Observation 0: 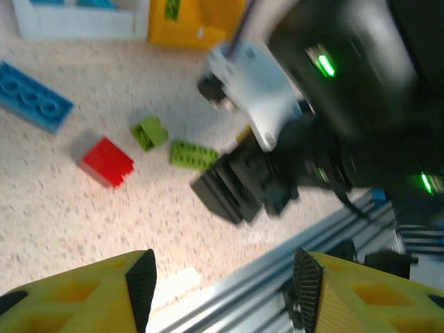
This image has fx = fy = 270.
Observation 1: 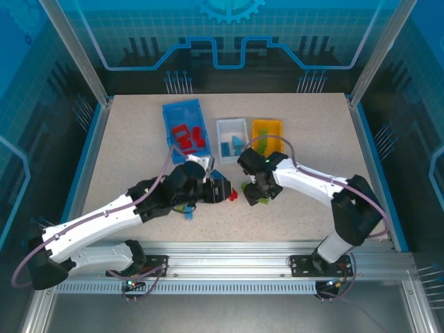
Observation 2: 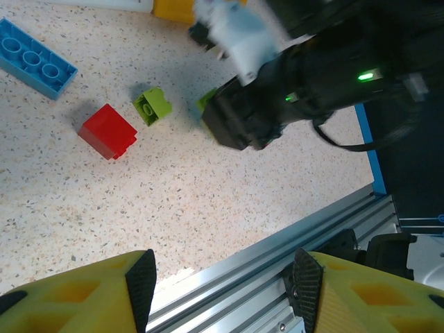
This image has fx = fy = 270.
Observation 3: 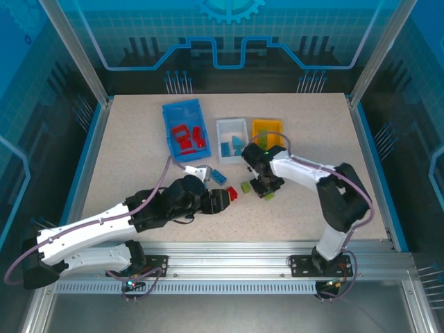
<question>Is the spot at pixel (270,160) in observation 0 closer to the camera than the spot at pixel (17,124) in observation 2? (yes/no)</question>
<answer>Yes.</answer>
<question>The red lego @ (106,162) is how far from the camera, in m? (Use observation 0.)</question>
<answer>About 0.26 m.</answer>
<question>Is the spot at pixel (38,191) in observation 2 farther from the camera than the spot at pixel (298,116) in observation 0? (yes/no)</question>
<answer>Yes.</answer>
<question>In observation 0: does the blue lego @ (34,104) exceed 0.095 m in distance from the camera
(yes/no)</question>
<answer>Yes.</answer>
